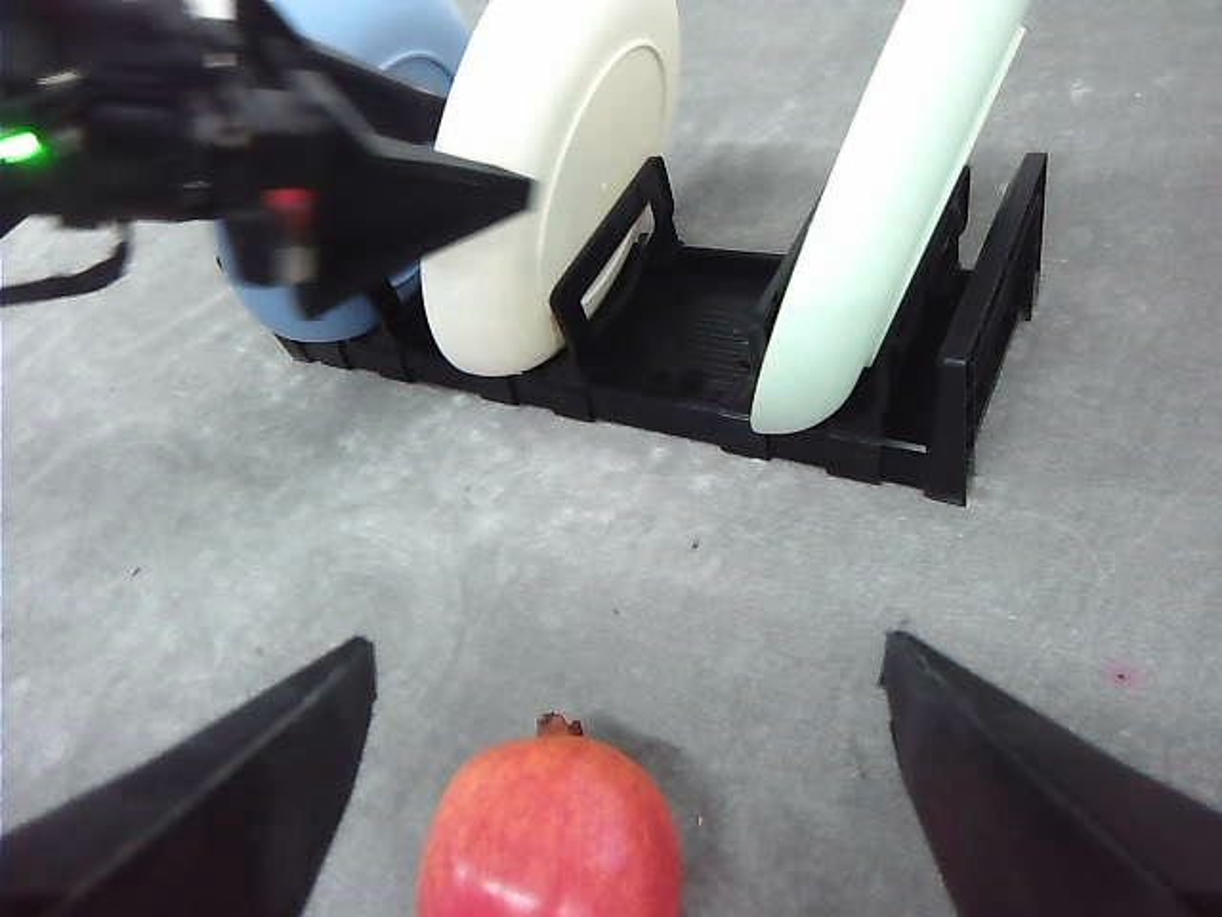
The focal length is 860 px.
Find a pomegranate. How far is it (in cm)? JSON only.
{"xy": [552, 833], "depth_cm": 23.7}
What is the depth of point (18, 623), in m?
0.45
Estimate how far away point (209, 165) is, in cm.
24.8
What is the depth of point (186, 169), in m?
0.25
